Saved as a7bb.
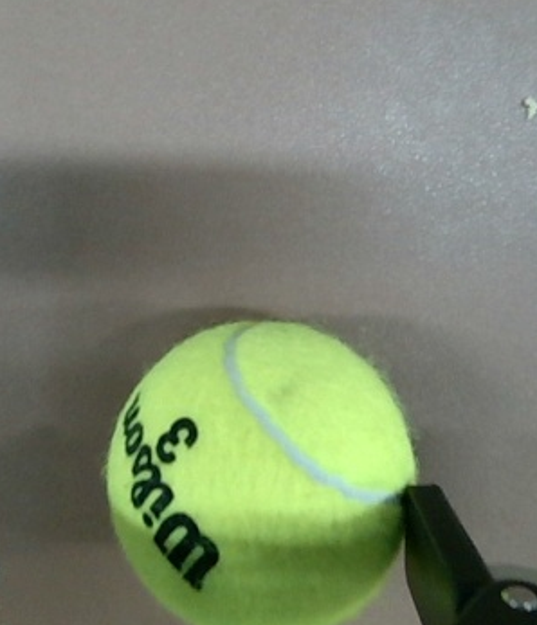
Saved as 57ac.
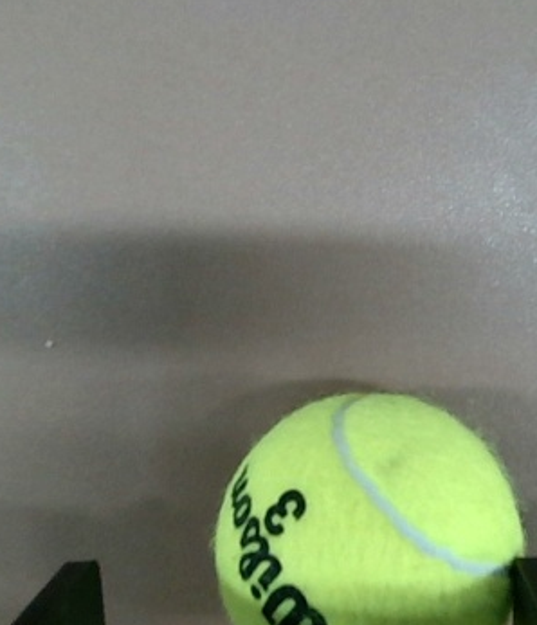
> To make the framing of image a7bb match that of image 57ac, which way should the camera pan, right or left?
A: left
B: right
A
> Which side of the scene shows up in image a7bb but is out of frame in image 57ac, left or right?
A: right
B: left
A
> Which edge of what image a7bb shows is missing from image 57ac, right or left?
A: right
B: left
A
